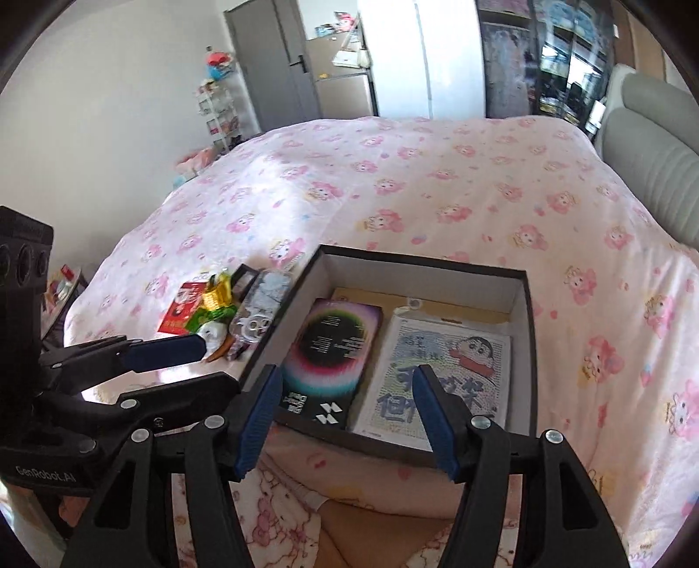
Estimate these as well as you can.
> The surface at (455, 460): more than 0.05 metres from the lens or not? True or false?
True.
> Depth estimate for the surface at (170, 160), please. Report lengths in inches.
70.3 inches.
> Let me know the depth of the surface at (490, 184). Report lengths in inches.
23.4 inches.
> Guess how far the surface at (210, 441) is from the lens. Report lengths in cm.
6.4 centimetres.
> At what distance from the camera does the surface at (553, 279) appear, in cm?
37.2 centimetres.
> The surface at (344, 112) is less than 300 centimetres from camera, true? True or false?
True.
